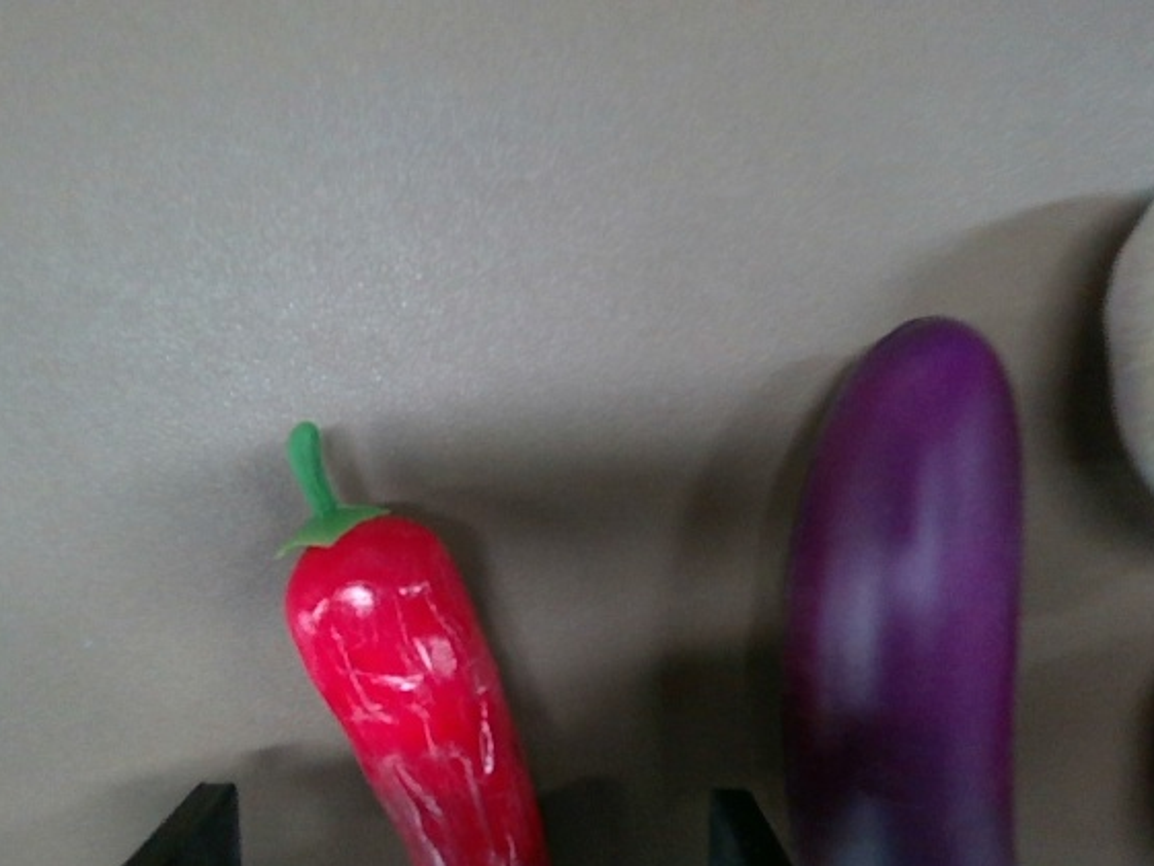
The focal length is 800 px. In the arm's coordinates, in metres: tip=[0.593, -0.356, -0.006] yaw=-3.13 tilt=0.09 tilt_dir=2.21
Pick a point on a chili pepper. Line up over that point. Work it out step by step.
Chili pepper: pixel (422, 743)
Spot straight below the gripper: (476, 804)
Gap right in the image ≈ -0.009 m
Gap up in the image ≈ 0.023 m
Image right, in the arm's axes = (cos(yaw), sin(yaw)) = (cos(-3.13), sin(-3.13)) = (-1.000, -0.012)
Image up, in the arm's axes = (-sin(yaw), cos(yaw)) = (0.012, -1.000)
Move = gap right × image right + gap up × image up = -0.009 × (-1.000, -0.012) + 0.023 × (0.012, -1.000) = (0.009, -0.023) m
New position = tip + move = (0.593, -0.356) + (0.009, -0.023) = (0.602, -0.379) m
Length of the move = √(0.009² + (-0.023)²) = 0.025 m
Already lined up (within 0.02 m)? 0.025 ≥ 0.02, so no
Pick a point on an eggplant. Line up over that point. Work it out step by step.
Eggplant: pixel (902, 620)
Spot straight below the gripper: (476, 804)
Gap right in the image ≈ 0.073 m
Gap up in the image ≈ 0.046 m
Image right, in the arm's axes = (cos(yaw), sin(yaw)) = (cos(-3.13), sin(-3.13)) = (-1.000, -0.012)
Image up, in the arm's axes = (-sin(yaw), cos(yaw)) = (0.012, -1.000)
Move = gap right × image right + gap up × image up = 0.073 × (-1.000, -0.012) + 0.046 × (0.012, -1.000) = (-0.072, -0.047) m
New position = tip + move = (0.593, -0.356) + (-0.072, -0.047) = (0.521, -0.403) m
Length of the move = √((-0.072)² + (-0.047)²) = 0.086 m
Already lined up (within 0.02 m)? 0.086 ≥ 0.02, so no
